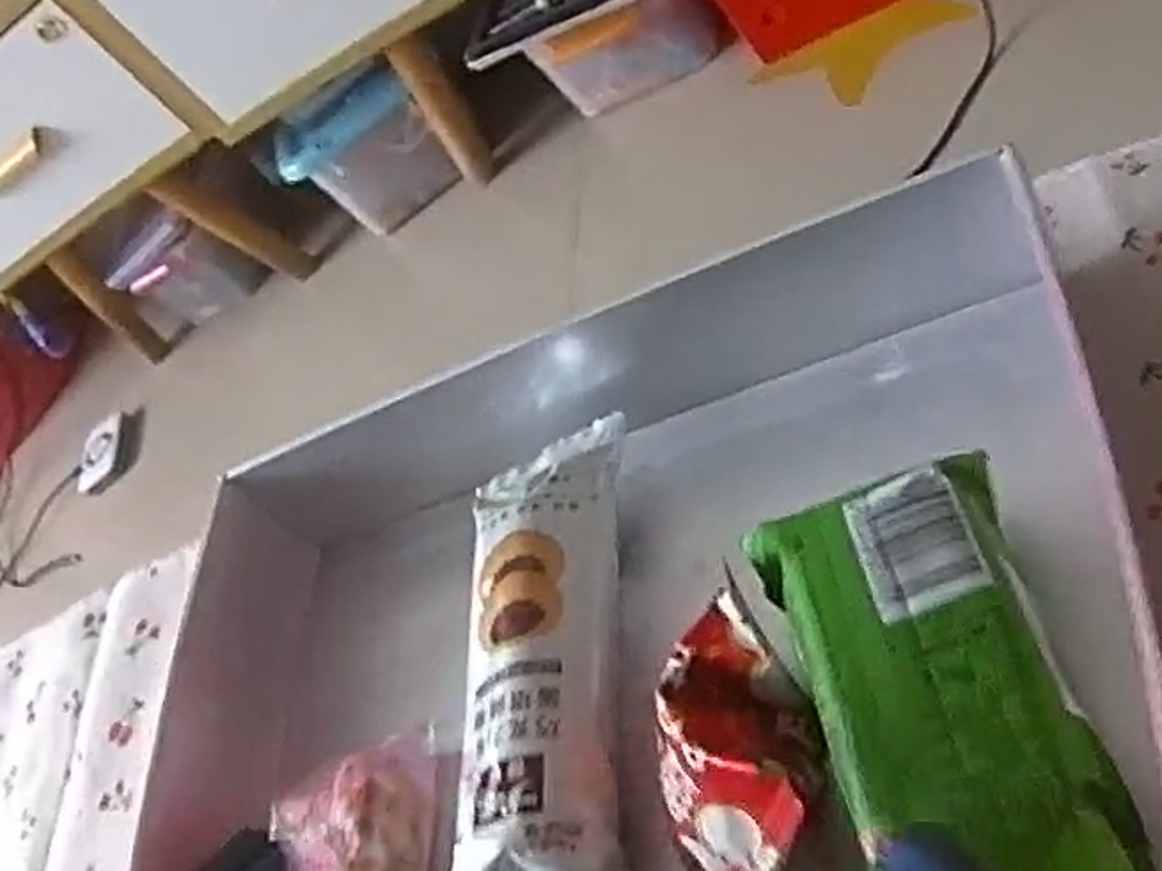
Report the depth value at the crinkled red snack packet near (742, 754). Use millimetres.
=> 250 millimetres
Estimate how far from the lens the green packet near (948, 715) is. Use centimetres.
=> 21.9 centimetres
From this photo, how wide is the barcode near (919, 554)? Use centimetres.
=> 2.2 centimetres
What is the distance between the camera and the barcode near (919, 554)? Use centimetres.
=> 24.1 centimetres
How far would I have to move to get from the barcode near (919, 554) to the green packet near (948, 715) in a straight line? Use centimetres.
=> 3.5 centimetres
